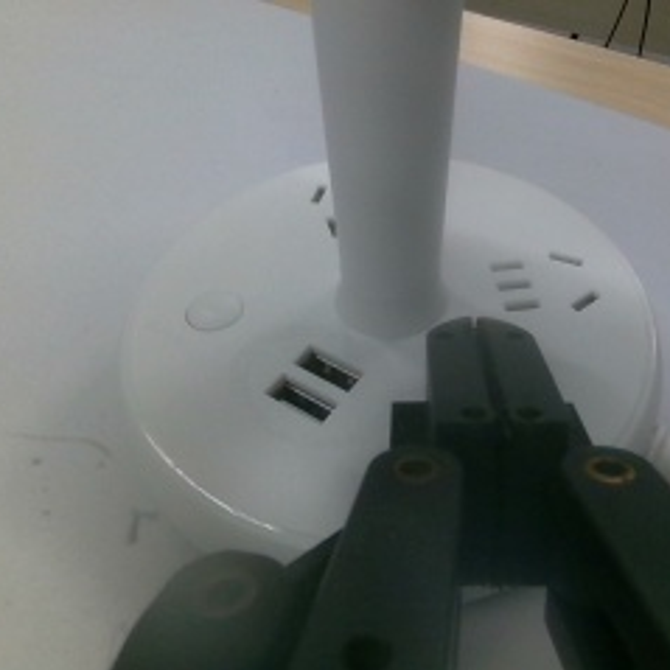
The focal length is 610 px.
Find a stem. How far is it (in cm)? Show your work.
Pixel: (388, 155)
Endpoints: (329, 169), (447, 169)
Size in pixels = 447 − 329 = 118 px
True size ≈ 2.0 cm
Distance from the camera = focal length × true size ÷ size in pixels = 610 × 2.0 ÷ 118 = 10.3 cm
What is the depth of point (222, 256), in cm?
14.0
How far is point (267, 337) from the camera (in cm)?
12.4
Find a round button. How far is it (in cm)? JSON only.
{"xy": [214, 309], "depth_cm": 12.9}
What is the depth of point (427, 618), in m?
0.050
